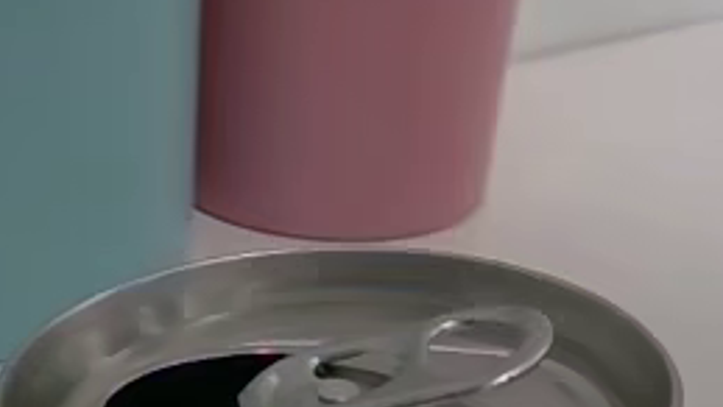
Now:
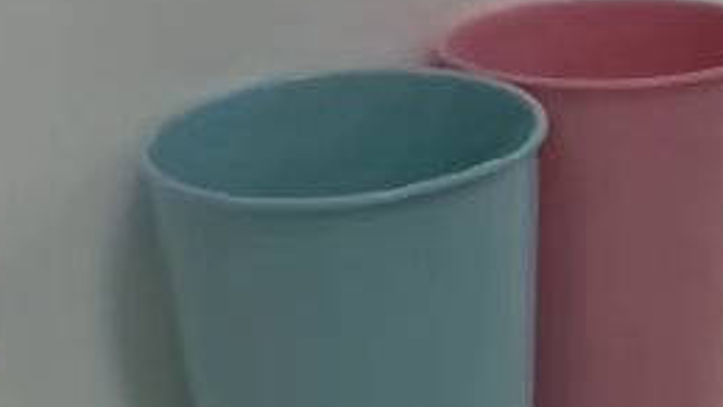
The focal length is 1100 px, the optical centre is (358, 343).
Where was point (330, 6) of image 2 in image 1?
out of view
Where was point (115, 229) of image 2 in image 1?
out of view
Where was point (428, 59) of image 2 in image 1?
out of view
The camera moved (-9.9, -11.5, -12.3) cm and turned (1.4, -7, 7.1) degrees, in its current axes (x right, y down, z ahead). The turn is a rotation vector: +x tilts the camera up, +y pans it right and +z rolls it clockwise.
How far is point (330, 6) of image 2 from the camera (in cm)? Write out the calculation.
In image 1: out of view, so can't triangulate
Depth by eye: about 51.8 cm
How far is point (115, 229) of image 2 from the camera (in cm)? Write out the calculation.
In image 1: out of view, so can't triangulate
Depth by eye: about 48.5 cm
